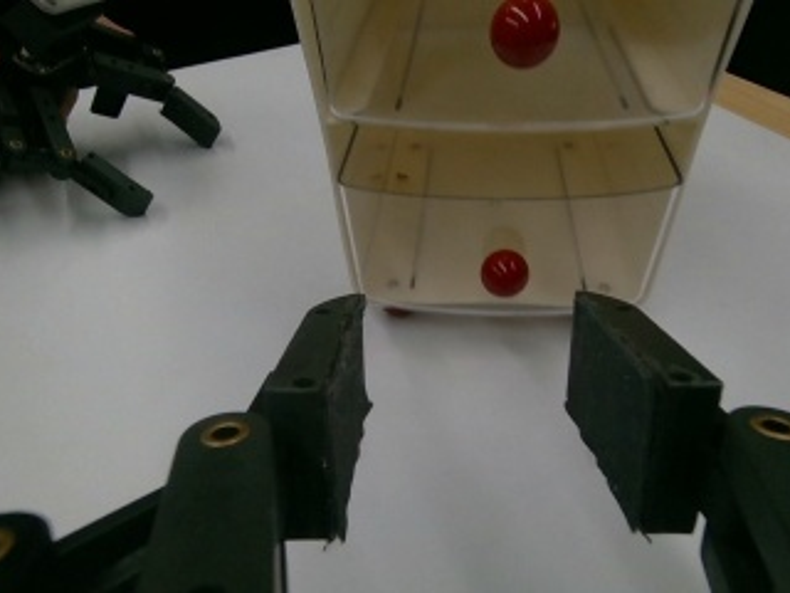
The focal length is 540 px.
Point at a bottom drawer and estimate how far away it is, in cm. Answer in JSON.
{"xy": [507, 275], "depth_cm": 21.1}
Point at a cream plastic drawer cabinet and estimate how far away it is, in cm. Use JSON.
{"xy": [519, 149], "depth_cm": 18.3}
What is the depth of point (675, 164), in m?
0.185
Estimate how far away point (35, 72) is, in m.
0.296
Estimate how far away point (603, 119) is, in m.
0.174
